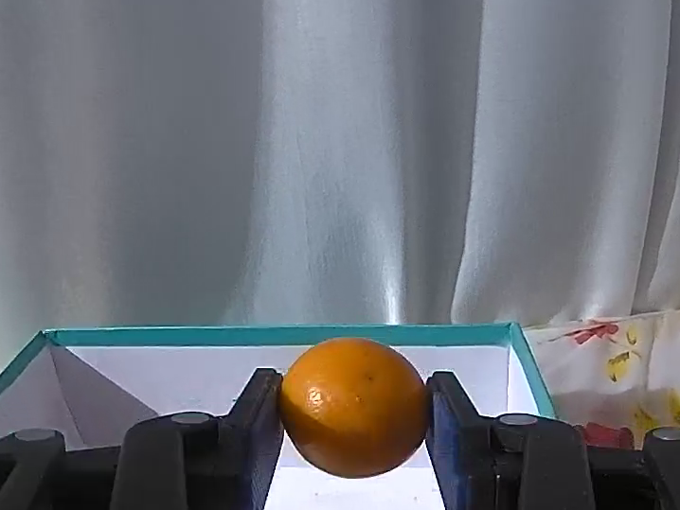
From the camera's point of view, does the box at column 80, row 381 need to move closer or farther to get to the small round orange fruit at column 353, row 402?
(A) closer
(B) farther
Answer:
(A) closer
Moving the box at column 80, row 381 toward the small round orange fruit at column 353, row 402: is that a move to the left or to the right in this view?
(A) right
(B) left
Answer:
(A) right
Check this for me: is the small round orange fruit at column 353, row 402 wider than 14 mm?
(A) Yes
(B) No
Answer:
(A) Yes
